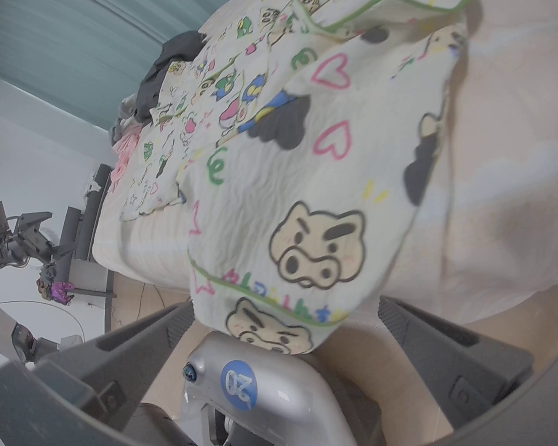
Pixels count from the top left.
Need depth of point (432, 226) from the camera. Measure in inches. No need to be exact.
3

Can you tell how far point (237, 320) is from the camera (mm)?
110

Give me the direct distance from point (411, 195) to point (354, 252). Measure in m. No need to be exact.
0.03

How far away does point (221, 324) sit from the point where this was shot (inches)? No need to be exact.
4

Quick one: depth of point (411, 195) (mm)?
71

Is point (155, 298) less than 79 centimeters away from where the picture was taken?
No

